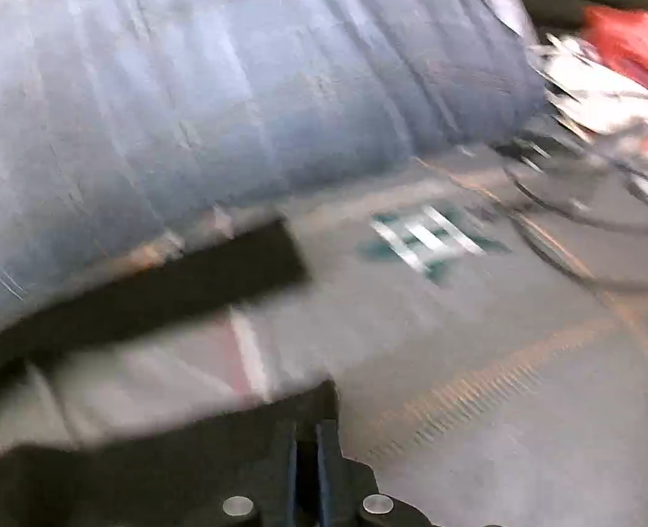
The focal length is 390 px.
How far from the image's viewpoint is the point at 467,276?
0.241 m

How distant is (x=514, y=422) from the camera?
0.160 meters

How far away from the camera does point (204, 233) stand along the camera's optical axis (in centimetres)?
38.7

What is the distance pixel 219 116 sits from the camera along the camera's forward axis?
1.279ft

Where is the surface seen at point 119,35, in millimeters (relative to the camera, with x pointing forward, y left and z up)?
(344, 224, 275)

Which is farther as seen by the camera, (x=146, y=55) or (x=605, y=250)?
(x=146, y=55)

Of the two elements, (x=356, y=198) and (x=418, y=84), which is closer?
(x=356, y=198)

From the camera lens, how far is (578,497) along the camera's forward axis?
124 millimetres

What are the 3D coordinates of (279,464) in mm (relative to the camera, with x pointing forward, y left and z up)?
(88, 11, -51)

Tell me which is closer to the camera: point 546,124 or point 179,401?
point 179,401

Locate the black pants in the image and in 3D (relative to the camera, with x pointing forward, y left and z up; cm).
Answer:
(75, 462), at (16.3, 14.1, -10.7)

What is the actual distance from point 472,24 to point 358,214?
0.331 metres

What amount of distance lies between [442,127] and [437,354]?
0.340 meters

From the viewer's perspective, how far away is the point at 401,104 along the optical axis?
1.389 feet

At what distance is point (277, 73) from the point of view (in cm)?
38.7

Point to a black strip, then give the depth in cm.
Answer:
(230, 269), 28.3 cm

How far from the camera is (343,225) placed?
0.320 metres

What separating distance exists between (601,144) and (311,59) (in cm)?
35.2

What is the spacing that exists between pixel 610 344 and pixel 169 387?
0.891 feet
